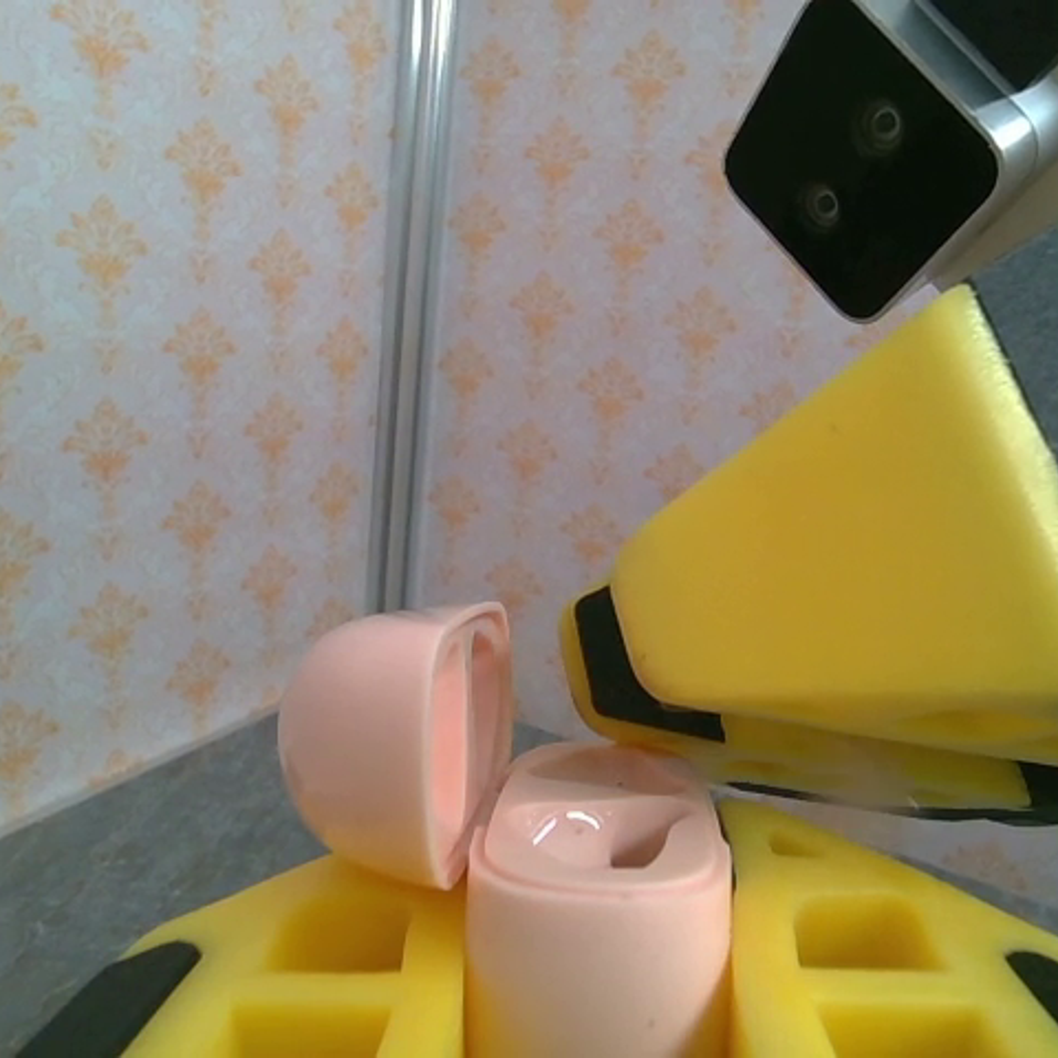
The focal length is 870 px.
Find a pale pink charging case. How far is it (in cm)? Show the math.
Position in the image: (400, 704)
Edge pixels: (395, 613), (395, 878)
Apparent size = 878 - 613 = 265 px
Real size ~ 2.0 cm
Depth = focal length * real size / apparent size = 870 * 2.0 / 265 = 6.6 cm
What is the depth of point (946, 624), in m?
0.07
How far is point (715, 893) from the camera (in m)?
0.06
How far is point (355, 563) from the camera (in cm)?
80.6
